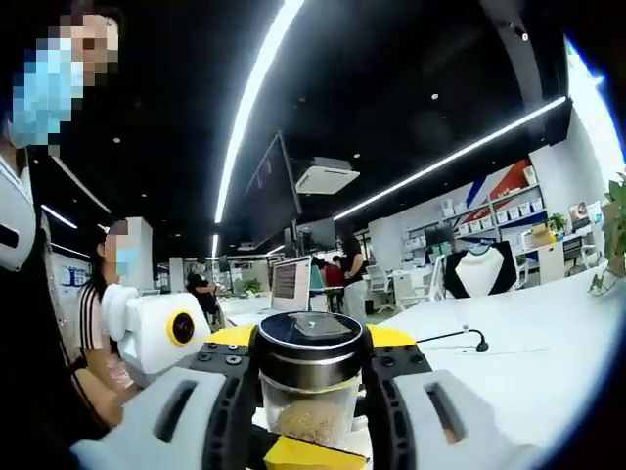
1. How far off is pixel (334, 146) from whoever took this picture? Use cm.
Close to 309.8 cm.
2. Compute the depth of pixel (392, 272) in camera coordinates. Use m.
Approximately 3.829 m.
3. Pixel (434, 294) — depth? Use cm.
About 162.1 cm.
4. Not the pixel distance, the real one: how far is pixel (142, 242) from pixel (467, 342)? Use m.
That's roughly 5.519 m.
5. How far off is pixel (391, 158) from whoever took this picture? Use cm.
351.4 cm or so.
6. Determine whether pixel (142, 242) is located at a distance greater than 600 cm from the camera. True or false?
False.
